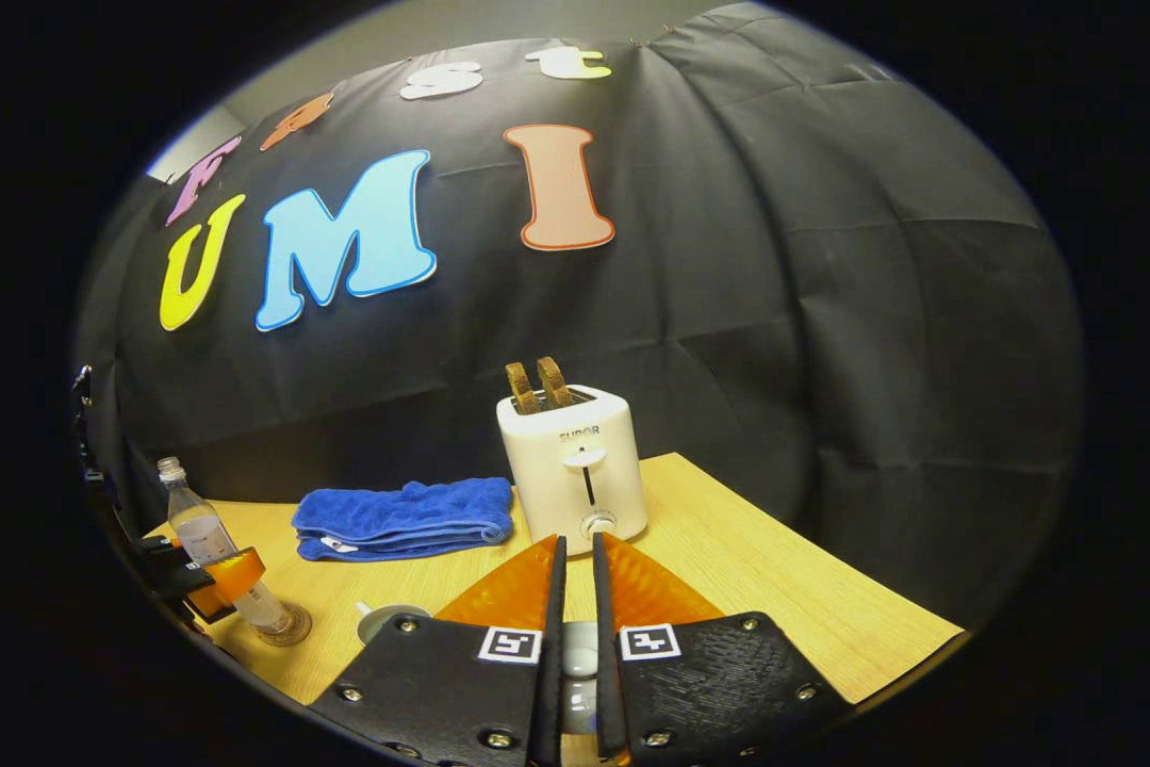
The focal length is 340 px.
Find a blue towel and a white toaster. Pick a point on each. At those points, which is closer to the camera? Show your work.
Blue towel: pixel (425, 520), depth ≈ 35.3 cm
White toaster: pixel (567, 443), depth ≈ 28.2 cm
Depths: 28.2 < 35.3
Closer to the camera: white toaster
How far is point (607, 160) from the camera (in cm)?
48.8
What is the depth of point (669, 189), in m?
0.50
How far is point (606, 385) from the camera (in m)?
0.53
